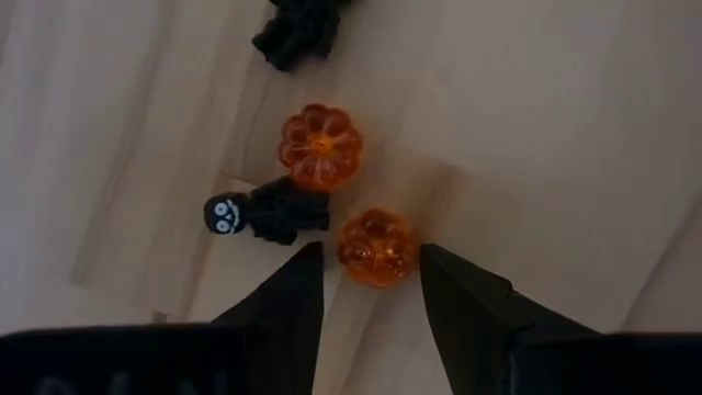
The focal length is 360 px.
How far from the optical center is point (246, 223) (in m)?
0.101

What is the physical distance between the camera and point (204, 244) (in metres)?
0.109

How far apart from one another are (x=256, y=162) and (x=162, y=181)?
0.029 meters

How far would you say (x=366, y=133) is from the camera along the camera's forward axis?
0.339 feet

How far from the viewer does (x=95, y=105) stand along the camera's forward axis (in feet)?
0.330

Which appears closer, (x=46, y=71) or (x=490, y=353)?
(x=490, y=353)

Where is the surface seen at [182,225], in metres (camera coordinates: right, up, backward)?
(-0.052, -0.007, -0.108)

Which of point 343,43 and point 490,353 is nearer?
point 490,353

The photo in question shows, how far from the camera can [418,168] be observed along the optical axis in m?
0.105

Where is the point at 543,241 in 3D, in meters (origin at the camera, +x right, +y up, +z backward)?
(0.059, -0.013, -0.110)

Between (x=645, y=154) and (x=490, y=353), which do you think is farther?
(x=645, y=154)

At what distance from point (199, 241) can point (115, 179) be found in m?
0.030

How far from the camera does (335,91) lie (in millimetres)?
101

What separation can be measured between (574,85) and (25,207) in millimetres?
166

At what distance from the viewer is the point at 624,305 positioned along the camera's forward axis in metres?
0.115

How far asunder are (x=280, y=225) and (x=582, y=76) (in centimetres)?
9.7

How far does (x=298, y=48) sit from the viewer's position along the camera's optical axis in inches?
3.64

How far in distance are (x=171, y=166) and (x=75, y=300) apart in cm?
5.5

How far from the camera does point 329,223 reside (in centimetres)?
10.8

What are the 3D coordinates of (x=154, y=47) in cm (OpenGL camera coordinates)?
(-5.5, 4.3, -9.8)

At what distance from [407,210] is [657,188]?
7.7 centimetres
